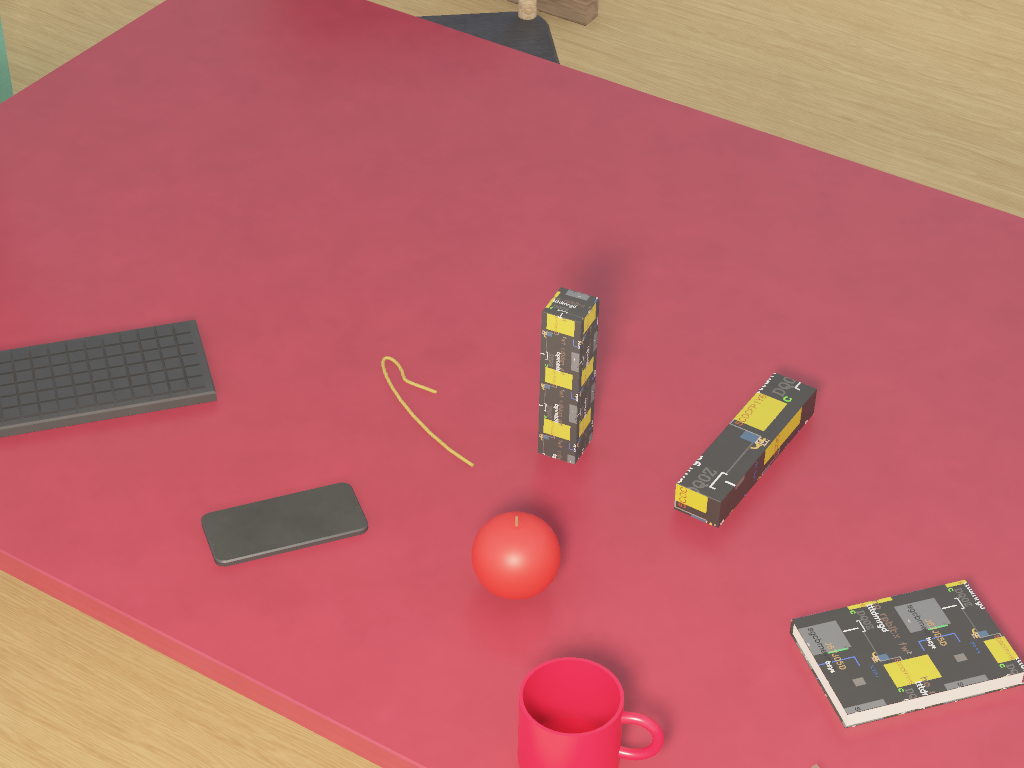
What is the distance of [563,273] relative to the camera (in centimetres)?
230.4

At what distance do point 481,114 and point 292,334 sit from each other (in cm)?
49.8

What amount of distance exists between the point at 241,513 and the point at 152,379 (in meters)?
0.22

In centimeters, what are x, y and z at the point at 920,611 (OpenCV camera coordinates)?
(37.6, 20.9, 187.1)

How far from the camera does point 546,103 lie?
2.59 m

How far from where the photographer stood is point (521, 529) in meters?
1.86

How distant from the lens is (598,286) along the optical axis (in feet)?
7.50

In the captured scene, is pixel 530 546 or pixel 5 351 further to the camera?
pixel 5 351

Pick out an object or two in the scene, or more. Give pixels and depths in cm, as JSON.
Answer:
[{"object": "phone", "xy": [283, 524], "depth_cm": 196.6}, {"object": "book", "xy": [906, 653], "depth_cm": 183.0}]

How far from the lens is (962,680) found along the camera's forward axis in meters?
1.81

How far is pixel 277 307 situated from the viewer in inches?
88.50

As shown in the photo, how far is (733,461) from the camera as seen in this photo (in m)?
2.00

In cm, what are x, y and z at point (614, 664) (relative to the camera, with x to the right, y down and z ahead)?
(9.3, 25.4, 184.1)

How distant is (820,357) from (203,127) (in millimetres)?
846

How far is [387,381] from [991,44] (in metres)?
2.21

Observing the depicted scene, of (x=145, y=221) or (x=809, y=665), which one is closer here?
(x=809, y=665)

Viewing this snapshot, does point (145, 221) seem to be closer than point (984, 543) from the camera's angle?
No

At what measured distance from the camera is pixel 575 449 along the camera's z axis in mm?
2037
